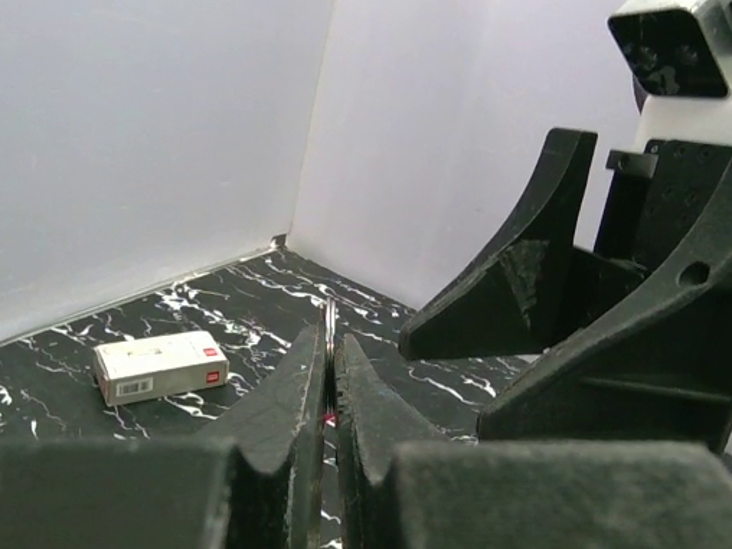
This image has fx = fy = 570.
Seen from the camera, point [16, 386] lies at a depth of 487 millimetres.
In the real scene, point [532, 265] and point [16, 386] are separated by 465 millimetres, point to point.
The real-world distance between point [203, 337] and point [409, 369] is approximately 241 millimetres.
